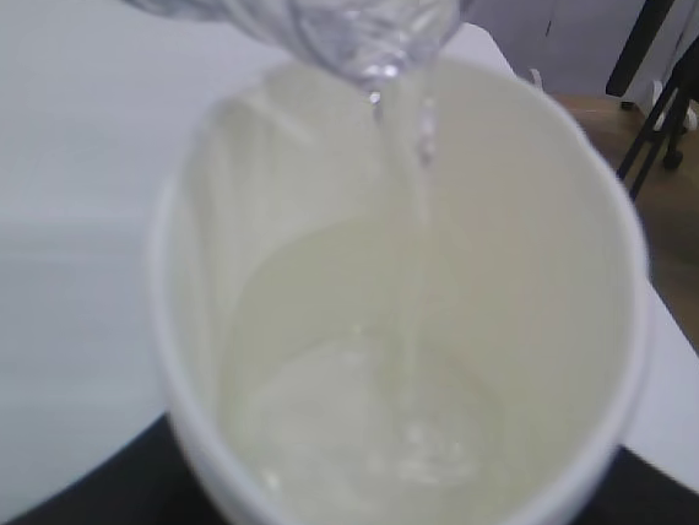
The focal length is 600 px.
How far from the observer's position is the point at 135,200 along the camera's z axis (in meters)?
0.279

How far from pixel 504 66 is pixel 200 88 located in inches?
8.36

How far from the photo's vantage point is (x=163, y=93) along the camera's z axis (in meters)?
0.358

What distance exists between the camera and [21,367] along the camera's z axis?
0.677ft

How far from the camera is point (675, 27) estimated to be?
1.421 m

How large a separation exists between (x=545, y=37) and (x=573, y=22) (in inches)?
2.76

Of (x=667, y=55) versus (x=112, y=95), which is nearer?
(x=112, y=95)

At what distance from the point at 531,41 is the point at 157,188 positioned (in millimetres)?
1371

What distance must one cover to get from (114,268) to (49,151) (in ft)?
0.318

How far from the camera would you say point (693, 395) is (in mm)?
219

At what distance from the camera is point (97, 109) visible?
33.6 cm

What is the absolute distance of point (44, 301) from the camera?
0.751ft

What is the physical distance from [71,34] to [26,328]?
0.266 metres

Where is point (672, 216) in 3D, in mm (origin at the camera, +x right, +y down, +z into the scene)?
(730, -104, 1357)

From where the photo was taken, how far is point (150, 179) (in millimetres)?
292

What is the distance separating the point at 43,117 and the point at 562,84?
146.5 centimetres

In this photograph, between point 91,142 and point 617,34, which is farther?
point 617,34

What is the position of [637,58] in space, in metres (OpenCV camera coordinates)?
(0.520, -0.369, 1.080)

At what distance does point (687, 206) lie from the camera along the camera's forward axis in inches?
54.72

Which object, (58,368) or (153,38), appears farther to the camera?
(153,38)

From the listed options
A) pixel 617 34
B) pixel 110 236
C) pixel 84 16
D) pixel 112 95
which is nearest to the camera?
pixel 110 236

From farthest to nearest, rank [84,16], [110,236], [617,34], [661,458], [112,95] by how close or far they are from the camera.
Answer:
[617,34] > [84,16] > [112,95] > [110,236] > [661,458]

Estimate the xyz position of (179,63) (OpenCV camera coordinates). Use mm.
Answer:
(-110, -129, 390)
